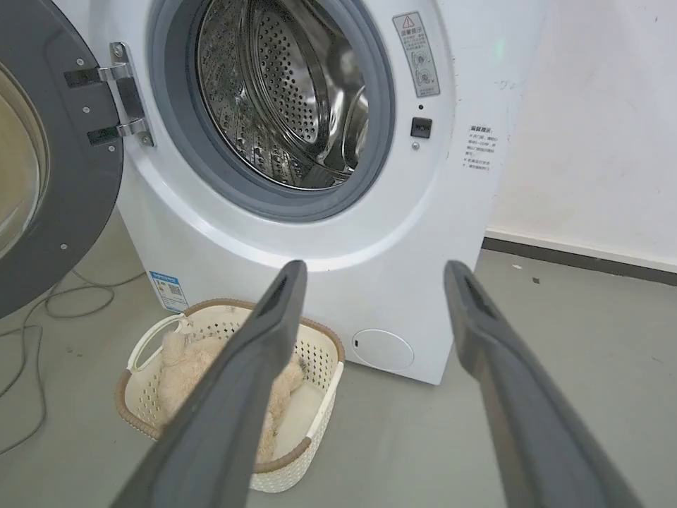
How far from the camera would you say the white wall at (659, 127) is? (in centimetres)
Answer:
67.1 cm
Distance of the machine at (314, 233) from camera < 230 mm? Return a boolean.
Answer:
false
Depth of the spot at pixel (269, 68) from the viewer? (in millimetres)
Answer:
794 mm
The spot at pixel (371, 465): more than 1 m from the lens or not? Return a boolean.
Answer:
false
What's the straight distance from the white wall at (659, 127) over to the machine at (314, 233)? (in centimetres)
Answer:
78.3 cm
